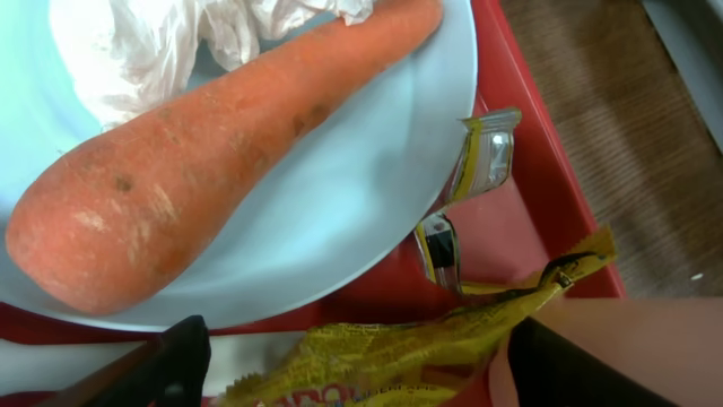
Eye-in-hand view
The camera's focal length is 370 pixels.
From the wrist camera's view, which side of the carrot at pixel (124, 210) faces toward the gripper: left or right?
Right
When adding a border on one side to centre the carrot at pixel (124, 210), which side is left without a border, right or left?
Right
